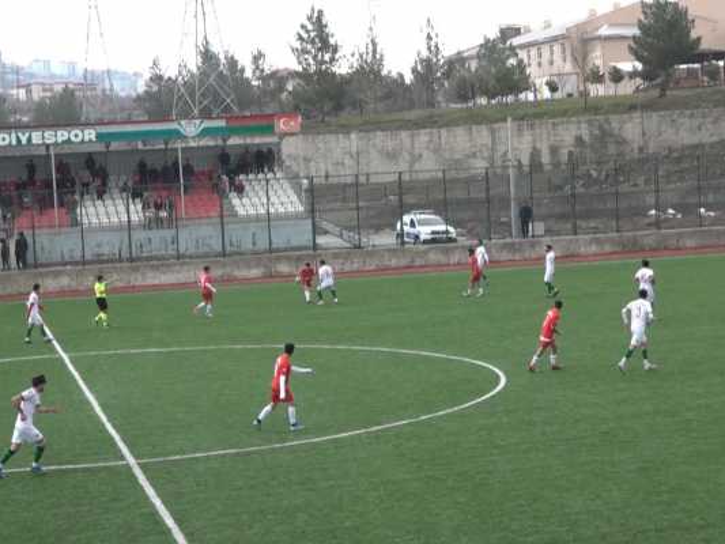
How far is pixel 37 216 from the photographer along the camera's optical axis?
176 feet

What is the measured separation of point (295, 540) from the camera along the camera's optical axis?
13.1 meters

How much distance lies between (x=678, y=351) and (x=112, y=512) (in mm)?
13833

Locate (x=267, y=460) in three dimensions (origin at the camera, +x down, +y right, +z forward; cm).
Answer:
(270, -136, 1703)

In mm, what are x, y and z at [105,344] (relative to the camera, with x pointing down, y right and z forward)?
(1852, -6544, 30191)

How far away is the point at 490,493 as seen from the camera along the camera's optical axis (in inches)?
577

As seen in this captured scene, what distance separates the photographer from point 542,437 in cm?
1746

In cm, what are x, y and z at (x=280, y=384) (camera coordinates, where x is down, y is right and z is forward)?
(178, -130, 1889)

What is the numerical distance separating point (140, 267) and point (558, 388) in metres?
27.5

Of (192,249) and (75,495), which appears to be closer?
(75,495)

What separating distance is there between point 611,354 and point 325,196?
54429mm

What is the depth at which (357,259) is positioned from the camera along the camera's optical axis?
4788 centimetres

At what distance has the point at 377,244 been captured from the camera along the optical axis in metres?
55.7

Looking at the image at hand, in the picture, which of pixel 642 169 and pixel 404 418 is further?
pixel 642 169

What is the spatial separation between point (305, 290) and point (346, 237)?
18868 millimetres

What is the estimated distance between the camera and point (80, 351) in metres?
29.2

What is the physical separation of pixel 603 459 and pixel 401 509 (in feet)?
10.9

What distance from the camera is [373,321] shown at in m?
32.6

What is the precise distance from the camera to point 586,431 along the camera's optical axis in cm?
1766

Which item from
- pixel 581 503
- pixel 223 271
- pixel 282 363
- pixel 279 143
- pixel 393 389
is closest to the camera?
pixel 581 503

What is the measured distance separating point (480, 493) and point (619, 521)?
201 centimetres

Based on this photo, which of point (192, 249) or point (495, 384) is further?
point (192, 249)

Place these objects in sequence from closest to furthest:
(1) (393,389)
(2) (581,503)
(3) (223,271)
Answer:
(2) (581,503) < (1) (393,389) < (3) (223,271)
